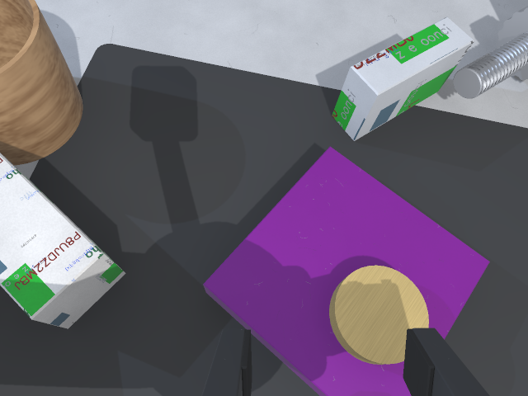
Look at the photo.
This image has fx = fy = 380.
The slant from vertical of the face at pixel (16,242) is 90°.
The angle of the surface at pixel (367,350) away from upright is 90°.
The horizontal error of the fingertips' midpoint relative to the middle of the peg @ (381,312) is 3 cm.
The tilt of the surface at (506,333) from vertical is 90°.
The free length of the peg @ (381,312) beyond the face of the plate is 1 cm.
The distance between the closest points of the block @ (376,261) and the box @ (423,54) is 3 cm.
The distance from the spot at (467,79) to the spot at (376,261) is 13 cm.
